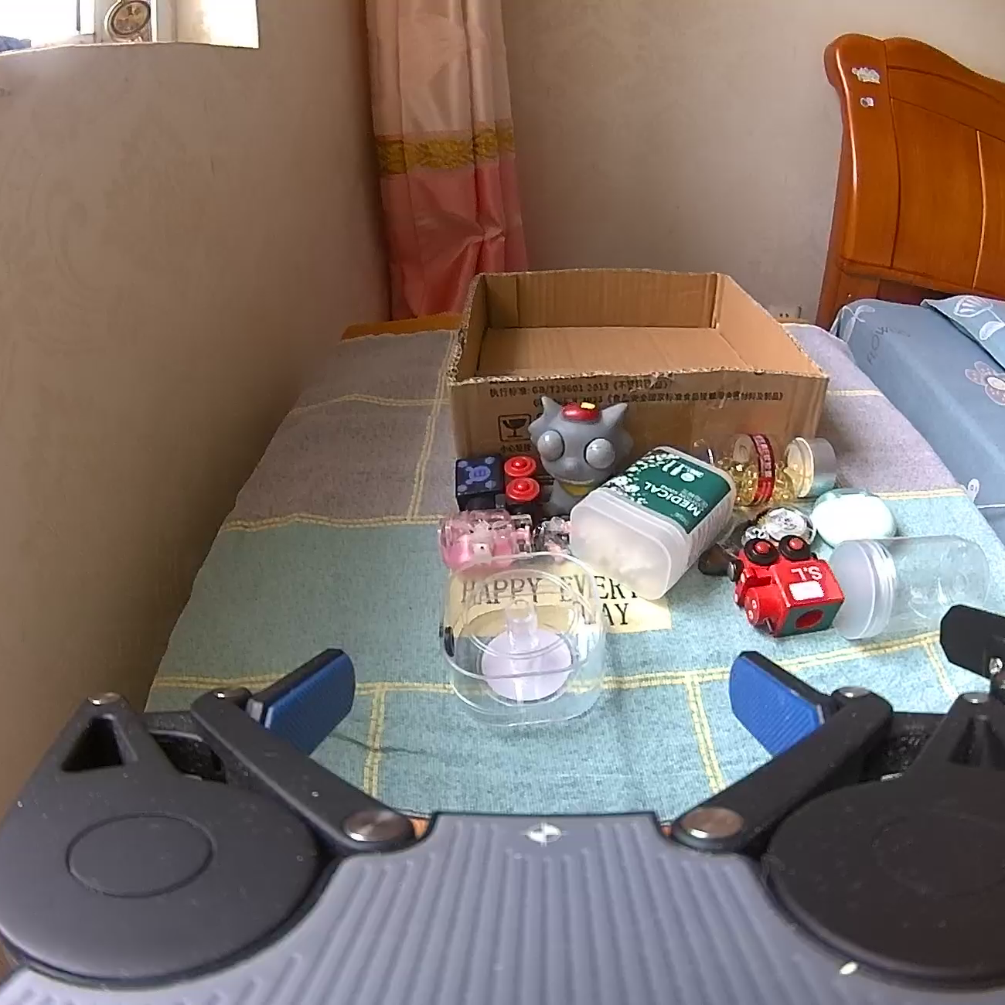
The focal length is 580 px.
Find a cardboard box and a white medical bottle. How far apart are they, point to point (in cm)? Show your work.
Cardboard box: at (685, 347), depth ≈ 52.0 cm
White medical bottle: at (642, 528), depth ≈ 28.9 cm
Offset in the image plane ≈ 18.8 cm
Depth offset = 52.0 − 28.9 = 23.1 cm
Distance = √(offset in the image plane² + depth offset²) = √(18.8² + 23.1²) = 29.8 cm
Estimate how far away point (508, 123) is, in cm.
81.7
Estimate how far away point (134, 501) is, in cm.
33.3
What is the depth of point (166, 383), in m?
0.367
